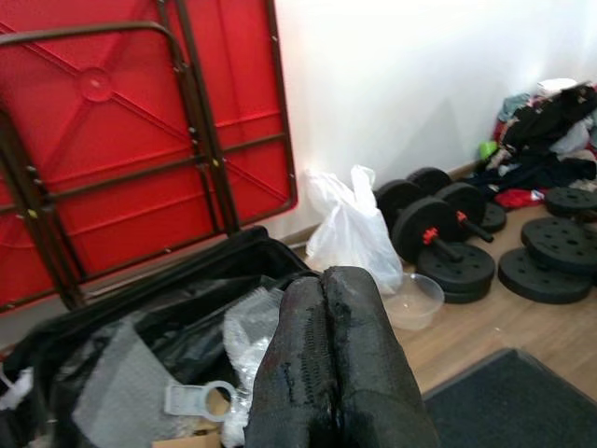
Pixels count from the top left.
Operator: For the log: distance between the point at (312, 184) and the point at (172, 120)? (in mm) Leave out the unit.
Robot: 426
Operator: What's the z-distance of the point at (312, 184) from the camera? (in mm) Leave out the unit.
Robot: 1112
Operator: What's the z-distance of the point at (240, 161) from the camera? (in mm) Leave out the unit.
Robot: 989
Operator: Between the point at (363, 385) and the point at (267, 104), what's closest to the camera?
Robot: point at (363, 385)
